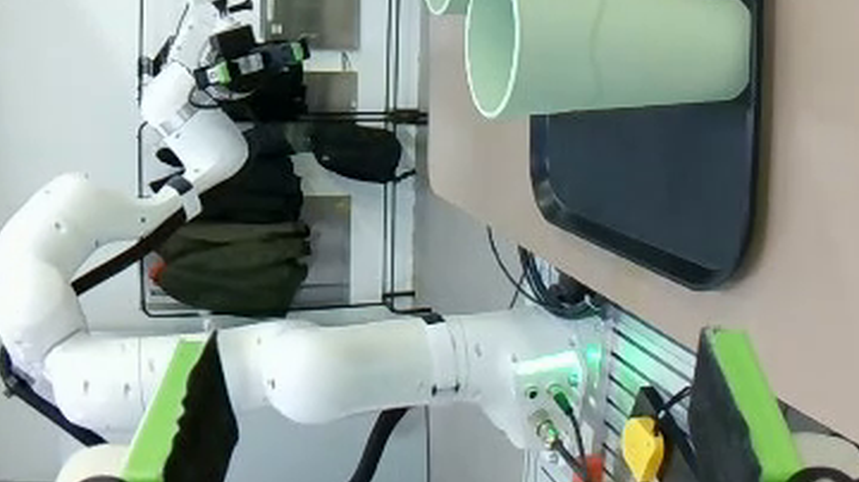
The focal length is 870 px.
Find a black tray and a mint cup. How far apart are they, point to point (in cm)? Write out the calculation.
Black tray: pixel (654, 182), depth ≈ 61.3 cm
Mint cup: pixel (559, 39), depth ≈ 44.5 cm
Difference in the image plane ≈ 12.8 cm
Depth difference = 61.3 - 44.5 = 16.8 cm
Distance = √(difference in the image plane² + depth difference²) = √(12.8² + 16.8²) = 21.1 cm
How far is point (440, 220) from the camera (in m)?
4.128
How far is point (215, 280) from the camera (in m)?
3.975
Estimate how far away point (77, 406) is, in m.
0.891
